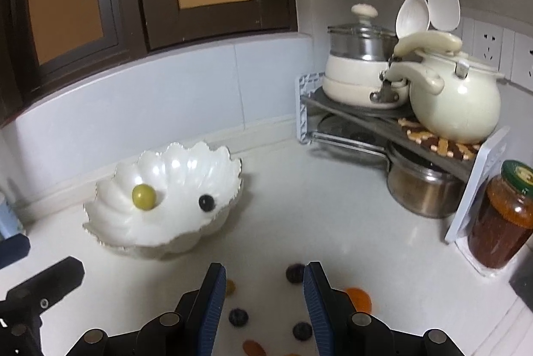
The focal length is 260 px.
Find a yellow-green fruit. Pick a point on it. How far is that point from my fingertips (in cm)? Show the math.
Where the fingertips would meet: pixel (267, 271), depth ~ 12.9 cm
Yellow-green fruit: pixel (143, 192), depth ~ 42.5 cm
Ahead = object depth - fingertip depth = 42.5 - 12.9 = 29.6 cm
Right of the fingertips ~ -21.3 cm
Down from the fingertips ~ -4.6 cm
Distance = sqrt(ahead**2 + right**2 + down**2) = sqrt(29.6**2 + (-21.3)**2 + (-4.6)**2) = 36.8 cm
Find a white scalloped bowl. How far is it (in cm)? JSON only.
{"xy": [181, 173], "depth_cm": 50.9}
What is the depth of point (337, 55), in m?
0.413
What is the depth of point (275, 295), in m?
0.309
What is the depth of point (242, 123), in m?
0.584
